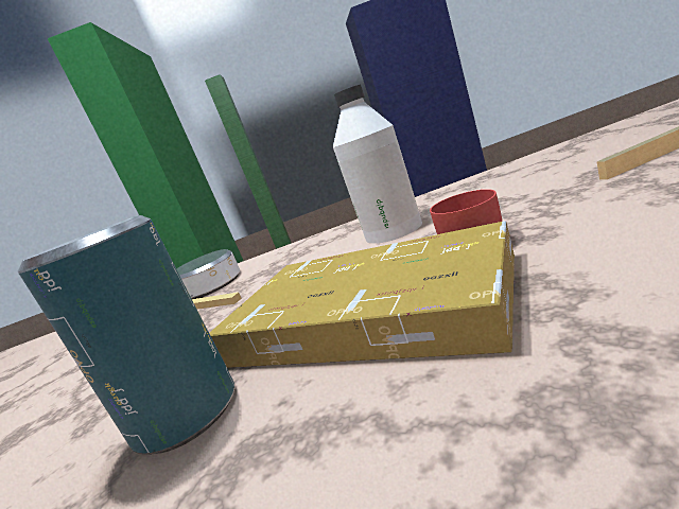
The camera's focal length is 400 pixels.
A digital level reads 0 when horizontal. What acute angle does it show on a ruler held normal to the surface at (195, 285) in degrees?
0°
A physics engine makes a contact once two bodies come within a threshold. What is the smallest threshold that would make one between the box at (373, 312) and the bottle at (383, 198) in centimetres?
9.4 centimeters
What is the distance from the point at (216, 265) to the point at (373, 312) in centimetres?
31.2 centimeters
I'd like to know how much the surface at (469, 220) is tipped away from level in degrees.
89°
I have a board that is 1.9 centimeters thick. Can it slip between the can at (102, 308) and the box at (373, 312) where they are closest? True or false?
false
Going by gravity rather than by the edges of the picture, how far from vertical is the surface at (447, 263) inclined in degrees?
90°
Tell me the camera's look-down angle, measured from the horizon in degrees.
16°
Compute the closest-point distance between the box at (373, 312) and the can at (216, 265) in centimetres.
14.5 centimeters
